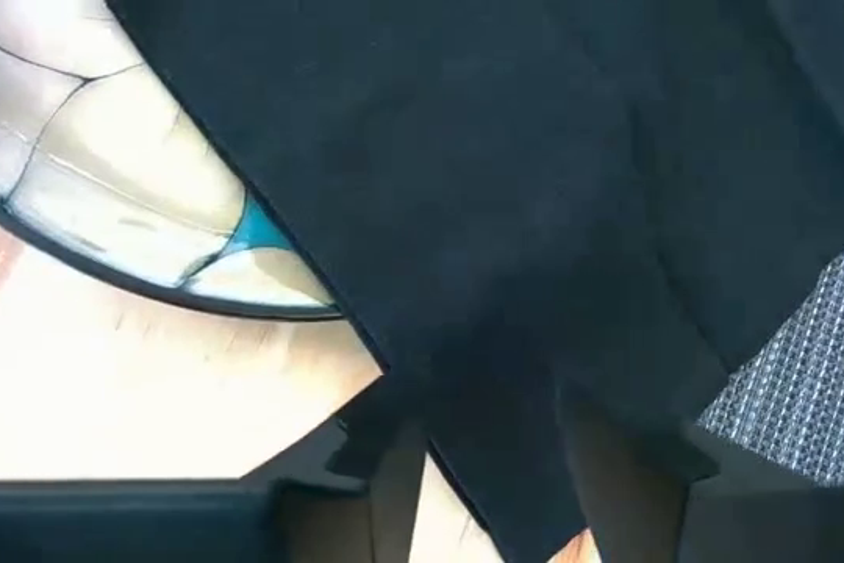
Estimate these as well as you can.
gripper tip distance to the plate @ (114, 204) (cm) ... 10.3
